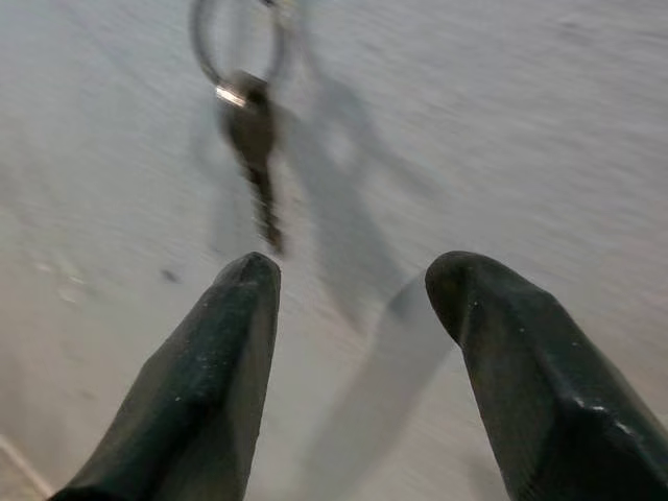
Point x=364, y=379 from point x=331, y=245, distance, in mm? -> 48 mm
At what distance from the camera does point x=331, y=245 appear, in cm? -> 13.4 cm
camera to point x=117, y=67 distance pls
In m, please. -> 0.143 m
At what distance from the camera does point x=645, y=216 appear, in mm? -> 82 mm
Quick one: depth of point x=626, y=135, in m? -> 0.081 m
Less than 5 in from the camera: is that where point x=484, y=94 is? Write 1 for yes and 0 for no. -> 1
